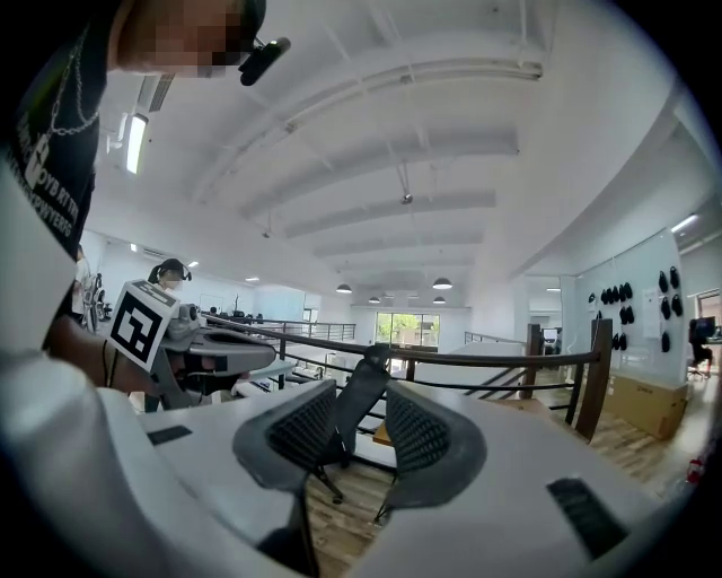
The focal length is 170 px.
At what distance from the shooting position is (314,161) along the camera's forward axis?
7.488 ft

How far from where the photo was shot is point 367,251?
17.018ft

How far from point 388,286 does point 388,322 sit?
142.4 cm

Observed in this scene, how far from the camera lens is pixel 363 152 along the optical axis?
212.9 centimetres

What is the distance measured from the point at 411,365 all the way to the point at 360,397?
1.477ft

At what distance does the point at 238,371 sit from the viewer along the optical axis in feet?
0.541

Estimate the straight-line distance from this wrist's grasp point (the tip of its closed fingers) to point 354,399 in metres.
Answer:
1.151

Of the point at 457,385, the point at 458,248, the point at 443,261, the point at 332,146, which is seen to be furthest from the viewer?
the point at 443,261

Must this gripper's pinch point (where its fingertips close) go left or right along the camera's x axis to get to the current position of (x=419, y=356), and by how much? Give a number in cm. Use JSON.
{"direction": "right", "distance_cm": 43.5}

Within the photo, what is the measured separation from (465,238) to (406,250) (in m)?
1.757

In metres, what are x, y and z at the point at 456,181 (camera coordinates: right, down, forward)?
(1.697, -2.021, 2.476)

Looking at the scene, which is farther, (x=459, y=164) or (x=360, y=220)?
(x=360, y=220)

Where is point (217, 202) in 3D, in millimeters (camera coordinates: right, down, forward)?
(-3202, -2048, 2850)

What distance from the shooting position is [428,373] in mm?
2221

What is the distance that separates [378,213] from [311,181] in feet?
5.332

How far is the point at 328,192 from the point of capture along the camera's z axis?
10.178ft

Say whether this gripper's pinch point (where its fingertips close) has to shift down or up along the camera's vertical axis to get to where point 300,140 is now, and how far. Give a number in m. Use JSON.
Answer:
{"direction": "up", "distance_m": 2.230}

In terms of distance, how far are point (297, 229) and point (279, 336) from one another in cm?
373.1

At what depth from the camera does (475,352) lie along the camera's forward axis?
2.152 m

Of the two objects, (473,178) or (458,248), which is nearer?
(473,178)

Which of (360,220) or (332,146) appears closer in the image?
(332,146)

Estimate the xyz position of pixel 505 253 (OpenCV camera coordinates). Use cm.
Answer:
(277.6, -78.9, 264.2)

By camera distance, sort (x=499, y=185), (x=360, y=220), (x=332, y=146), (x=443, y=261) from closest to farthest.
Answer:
(x=332, y=146) → (x=499, y=185) → (x=360, y=220) → (x=443, y=261)

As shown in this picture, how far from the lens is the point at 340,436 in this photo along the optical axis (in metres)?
0.954

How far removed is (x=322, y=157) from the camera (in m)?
2.149

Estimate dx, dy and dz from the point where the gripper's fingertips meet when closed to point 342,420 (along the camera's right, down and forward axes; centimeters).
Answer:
(-12.0, 80.6, 89.8)

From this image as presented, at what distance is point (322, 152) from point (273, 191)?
1.435 meters
